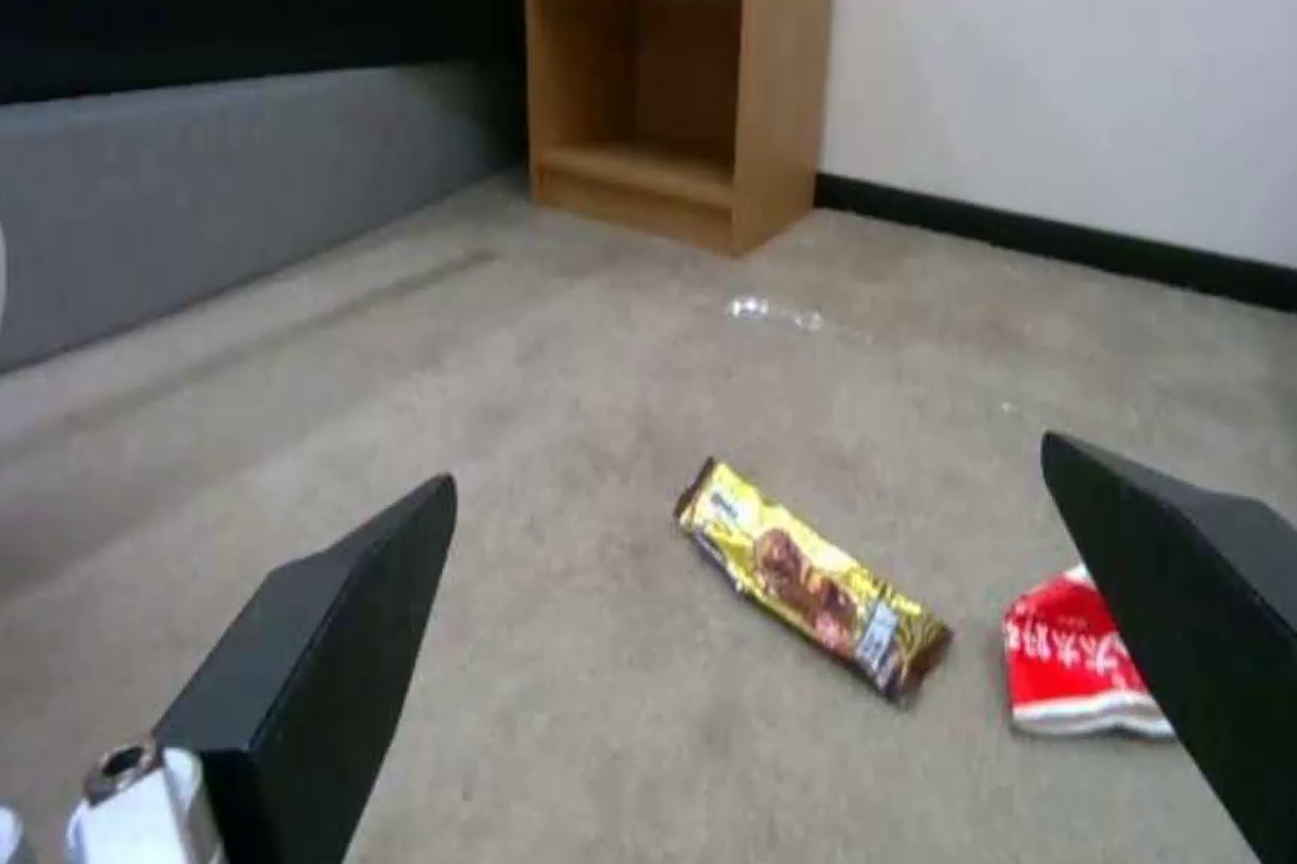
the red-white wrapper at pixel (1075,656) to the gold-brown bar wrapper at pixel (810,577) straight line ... 0.17 meters
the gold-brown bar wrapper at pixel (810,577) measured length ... 0.20 meters
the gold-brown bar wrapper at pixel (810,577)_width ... 0.07 meters
